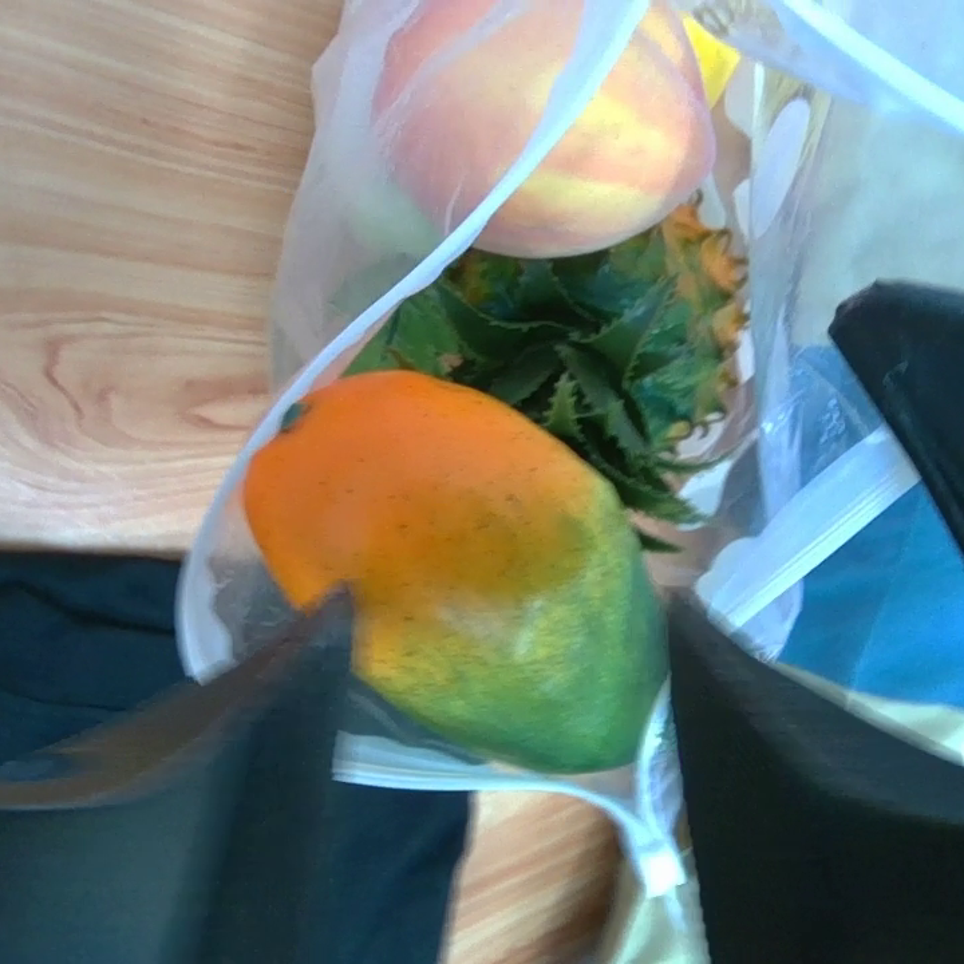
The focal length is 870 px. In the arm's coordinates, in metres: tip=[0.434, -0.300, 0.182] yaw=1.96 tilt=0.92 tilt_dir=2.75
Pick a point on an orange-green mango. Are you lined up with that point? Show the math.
Orange-green mango: pixel (449, 563)
Spot straight below the gripper: (508, 601)
Error right in the picture: about -0.011 m
Error up in the picture: about 0.009 m
Picture right, in the arm's axes = (cos(yaw), sin(yaw)) = (cos(1.96), sin(1.96)) = (-0.379, 0.925)
Picture up, in the arm's axes = (-sin(yaw), cos(yaw)) = (-0.925, -0.379)
Move = error right * picture right + error up * picture up = -0.011 * (-0.379, 0.925) + 0.009 * (-0.925, -0.379) = (-0.004, -0.014) m
Goal = tip + move = (0.434, -0.300) + (-0.004, -0.014) = (0.430, -0.314) m
Distance to move = sqrt((-0.004)^2 + (-0.014)^2) = 0.015 m
Lined up (within 0.02 m)? 0.015 < 0.02, so yes
